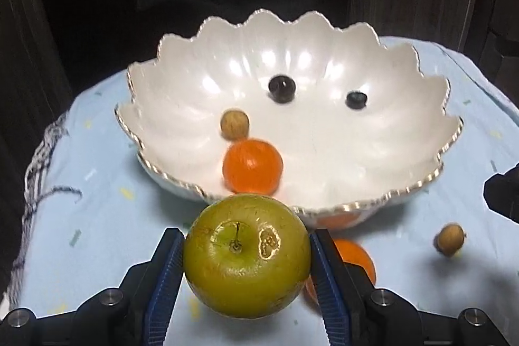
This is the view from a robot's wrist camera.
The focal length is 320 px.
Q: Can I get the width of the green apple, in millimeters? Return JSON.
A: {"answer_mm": 42}
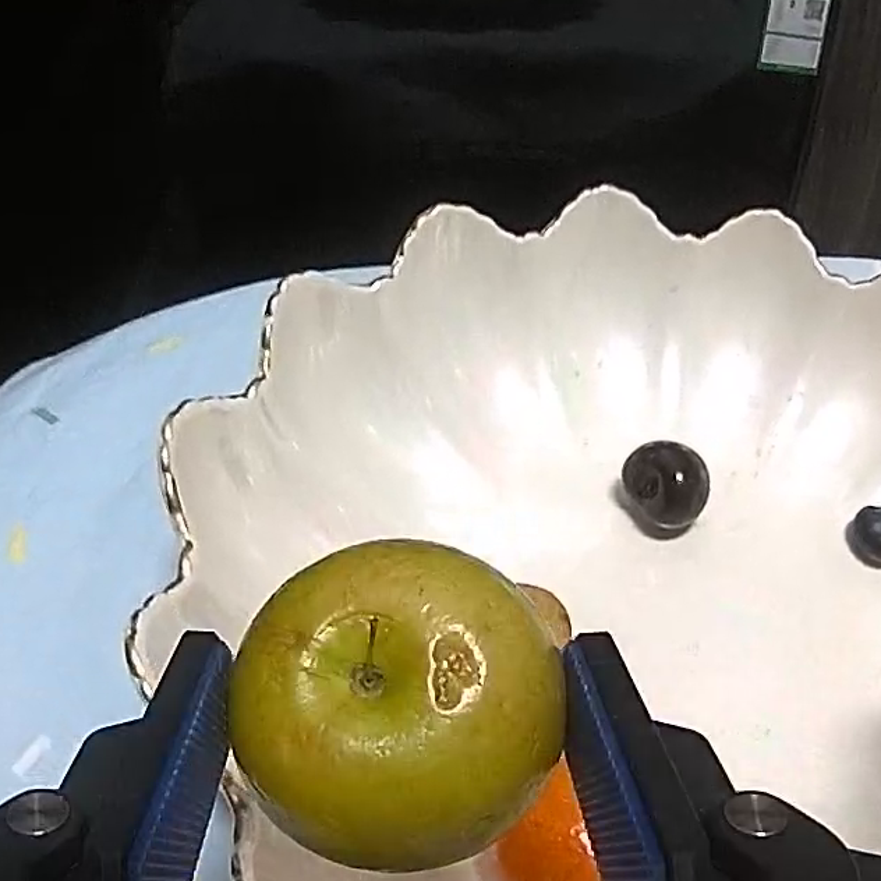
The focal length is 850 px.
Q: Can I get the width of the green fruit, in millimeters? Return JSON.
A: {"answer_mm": 43}
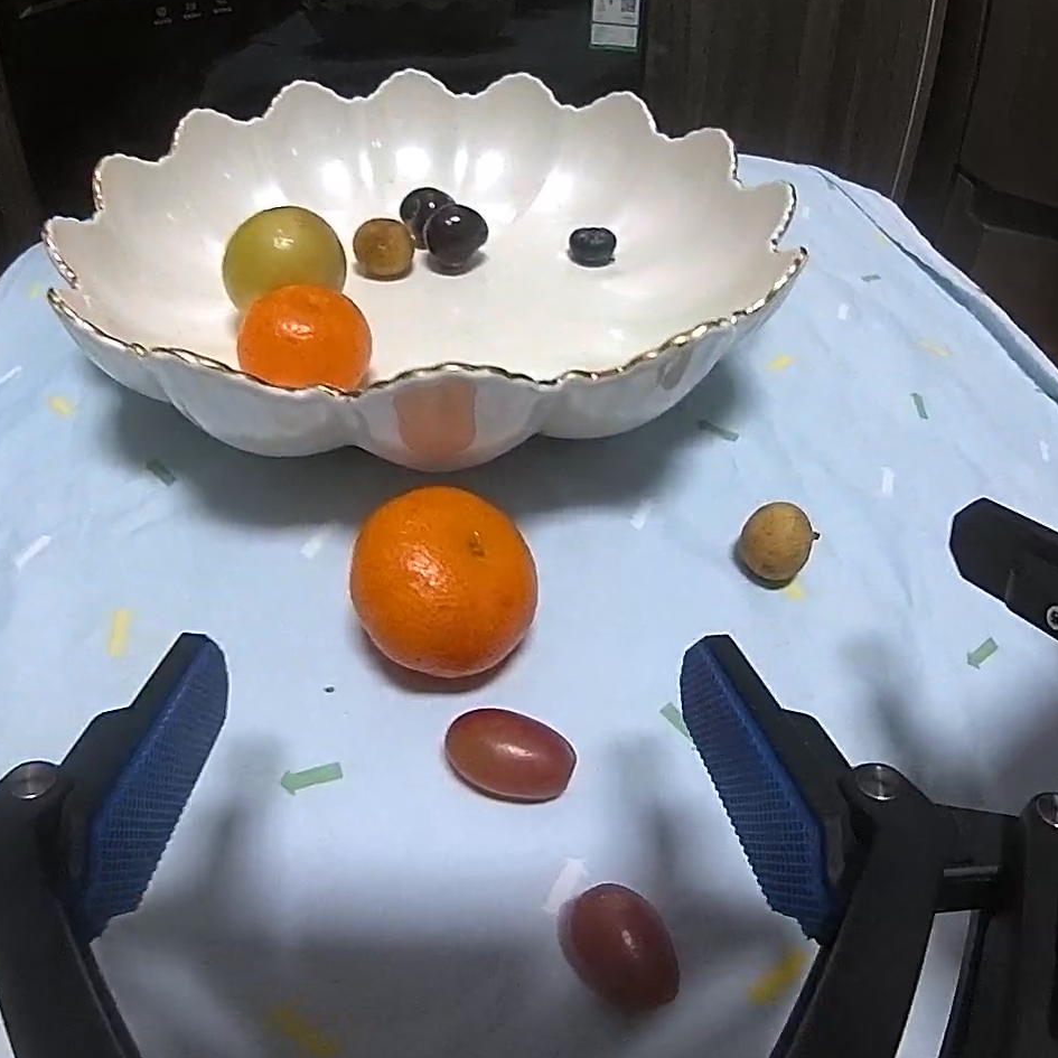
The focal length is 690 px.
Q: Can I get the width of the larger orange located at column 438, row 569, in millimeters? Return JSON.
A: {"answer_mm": 43}
